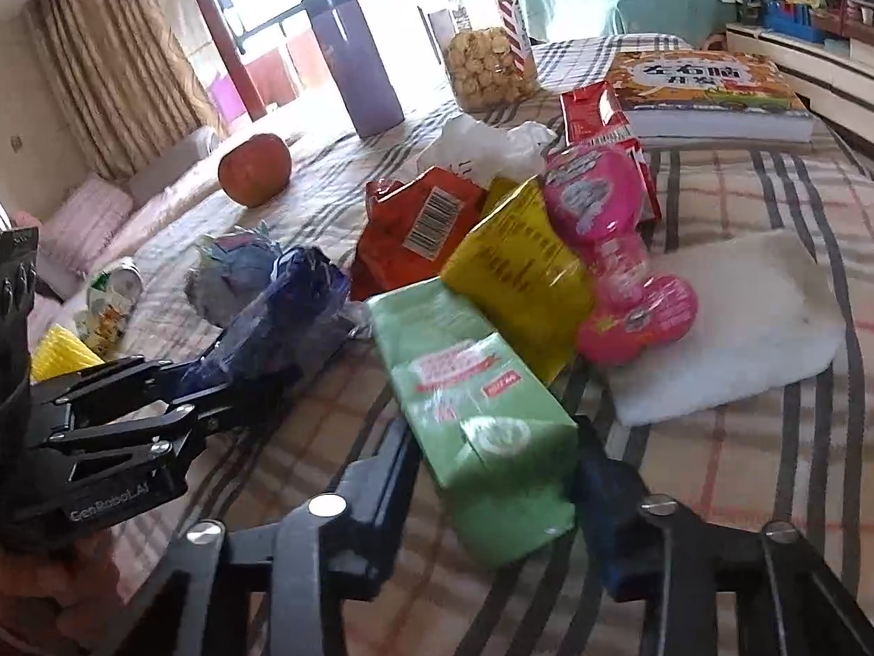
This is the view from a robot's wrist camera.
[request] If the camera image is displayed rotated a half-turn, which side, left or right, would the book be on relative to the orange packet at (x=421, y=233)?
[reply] left
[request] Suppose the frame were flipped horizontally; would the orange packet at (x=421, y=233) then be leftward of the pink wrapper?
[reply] no
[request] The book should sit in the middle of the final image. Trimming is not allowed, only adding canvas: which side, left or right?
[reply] right
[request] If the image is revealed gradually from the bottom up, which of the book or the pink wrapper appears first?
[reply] the pink wrapper
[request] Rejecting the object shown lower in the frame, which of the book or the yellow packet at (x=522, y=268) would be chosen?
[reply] the book
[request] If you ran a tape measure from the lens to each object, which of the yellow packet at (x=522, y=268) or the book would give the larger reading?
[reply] the book
